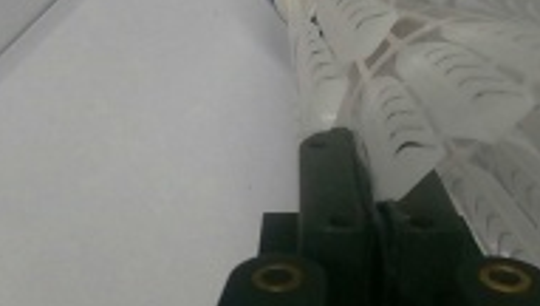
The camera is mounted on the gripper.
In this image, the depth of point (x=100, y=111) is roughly 17.3 cm.
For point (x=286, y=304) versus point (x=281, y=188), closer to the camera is point (x=286, y=304).
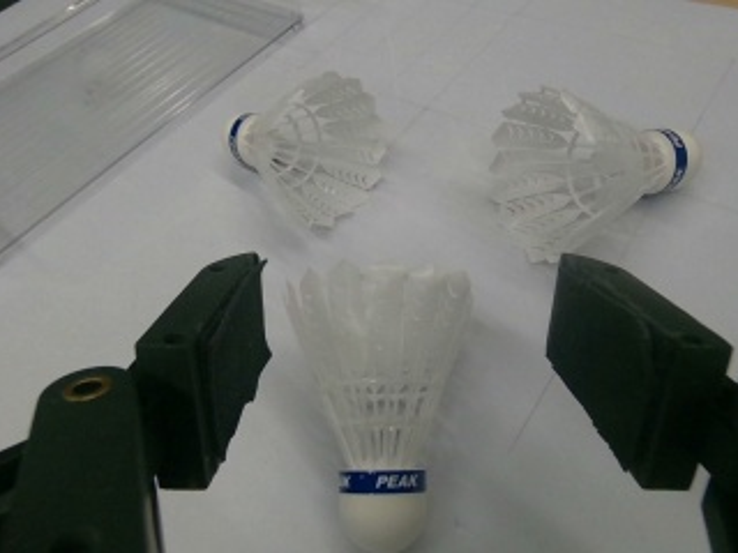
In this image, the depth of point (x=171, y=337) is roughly 7.4 cm.
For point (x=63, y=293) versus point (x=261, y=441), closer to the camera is point (x=261, y=441).
